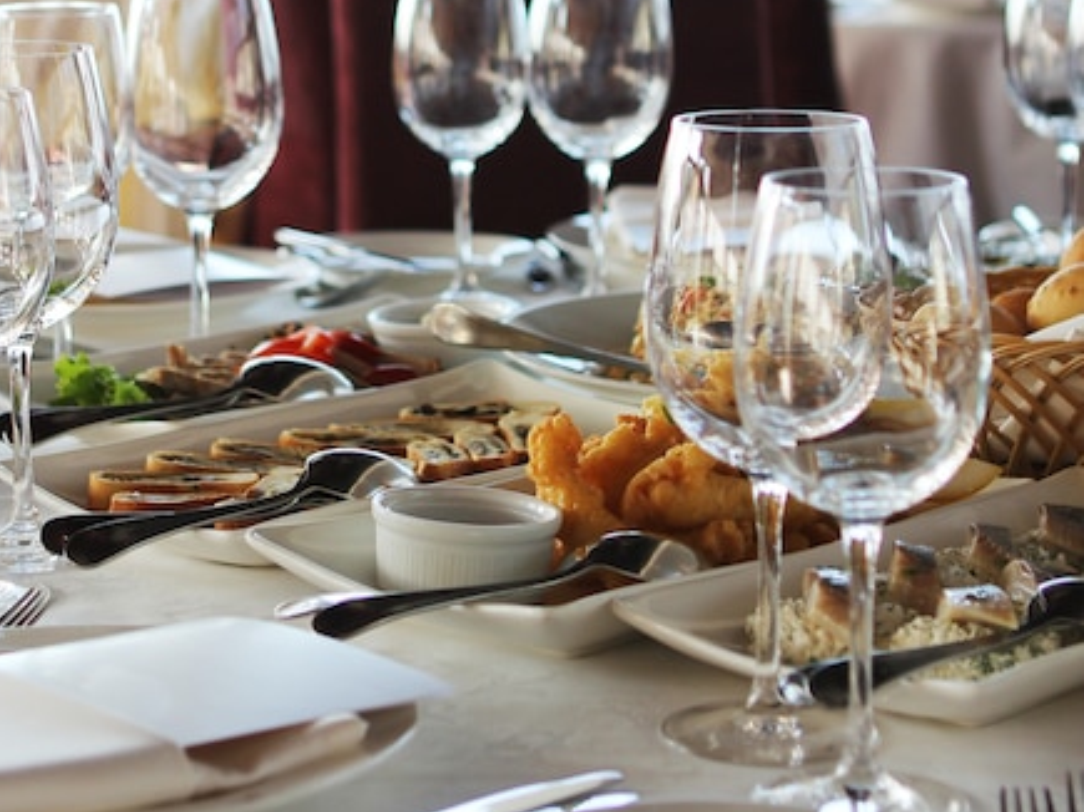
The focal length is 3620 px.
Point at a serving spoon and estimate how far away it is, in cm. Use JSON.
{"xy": [604, 554], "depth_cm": 146.5}
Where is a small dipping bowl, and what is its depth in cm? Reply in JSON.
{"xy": [459, 536], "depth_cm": 146.7}
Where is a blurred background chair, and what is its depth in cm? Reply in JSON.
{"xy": [524, 160], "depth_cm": 305.0}
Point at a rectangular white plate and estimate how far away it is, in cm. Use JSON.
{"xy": [265, 427], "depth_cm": 171.4}
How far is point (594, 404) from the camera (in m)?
1.728
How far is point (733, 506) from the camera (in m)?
1.509
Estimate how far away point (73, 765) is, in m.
1.235
